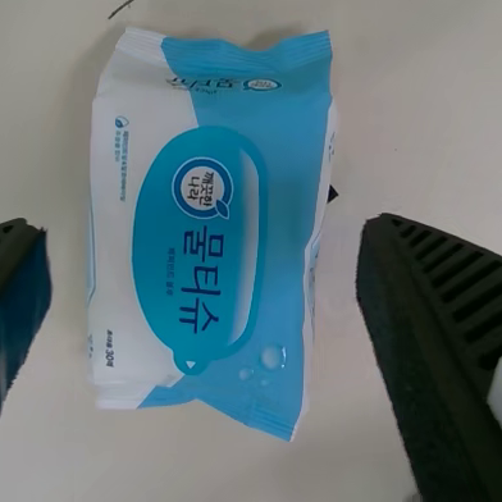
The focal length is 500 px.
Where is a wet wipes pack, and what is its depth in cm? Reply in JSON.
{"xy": [214, 136], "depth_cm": 16.0}
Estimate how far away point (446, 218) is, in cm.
19.9
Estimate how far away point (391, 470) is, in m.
0.22
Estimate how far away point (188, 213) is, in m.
0.16
